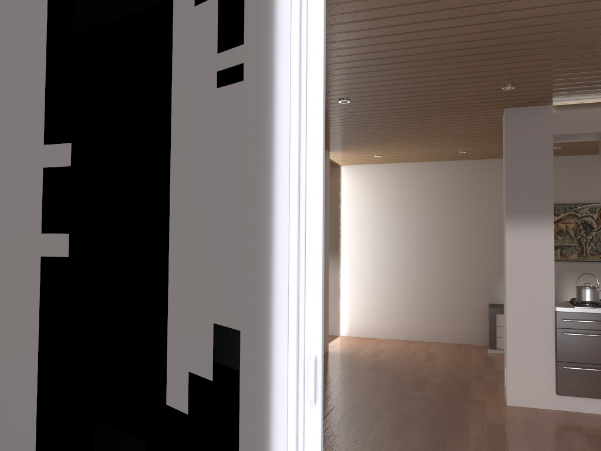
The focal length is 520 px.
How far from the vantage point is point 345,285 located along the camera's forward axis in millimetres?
8211

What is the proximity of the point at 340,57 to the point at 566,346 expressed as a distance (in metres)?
3.12

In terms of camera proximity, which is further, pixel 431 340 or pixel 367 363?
pixel 431 340

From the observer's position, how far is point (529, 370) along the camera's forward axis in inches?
183

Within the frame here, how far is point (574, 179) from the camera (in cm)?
723

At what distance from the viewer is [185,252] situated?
1.88m

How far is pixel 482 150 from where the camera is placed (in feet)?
22.7

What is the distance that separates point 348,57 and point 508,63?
1.13 meters

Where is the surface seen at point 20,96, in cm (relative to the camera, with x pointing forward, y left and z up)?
(216, 116, 53)

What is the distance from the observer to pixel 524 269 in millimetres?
4684

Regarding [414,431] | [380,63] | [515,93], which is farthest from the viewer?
[515,93]

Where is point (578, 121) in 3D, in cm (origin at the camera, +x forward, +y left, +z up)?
(459, -245, 91)

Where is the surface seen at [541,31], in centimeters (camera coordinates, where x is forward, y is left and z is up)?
(308, -142, 115)

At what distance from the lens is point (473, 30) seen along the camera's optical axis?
10.1 ft

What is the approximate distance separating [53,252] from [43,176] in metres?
0.31

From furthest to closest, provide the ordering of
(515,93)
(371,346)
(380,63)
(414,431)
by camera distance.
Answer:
1. (371,346)
2. (515,93)
3. (414,431)
4. (380,63)

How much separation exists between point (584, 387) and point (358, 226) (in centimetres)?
427

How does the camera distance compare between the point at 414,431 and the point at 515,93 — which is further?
the point at 515,93

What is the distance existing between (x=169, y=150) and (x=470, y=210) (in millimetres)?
6467

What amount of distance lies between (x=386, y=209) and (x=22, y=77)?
21.0 ft

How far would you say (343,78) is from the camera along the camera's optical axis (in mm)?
3972

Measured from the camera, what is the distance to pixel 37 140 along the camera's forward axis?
6.95 feet
